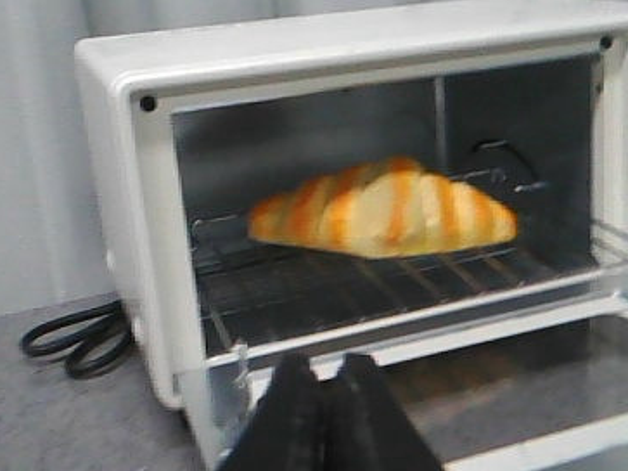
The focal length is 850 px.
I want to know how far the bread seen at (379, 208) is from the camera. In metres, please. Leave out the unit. 0.463
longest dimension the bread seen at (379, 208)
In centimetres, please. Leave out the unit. 14.0
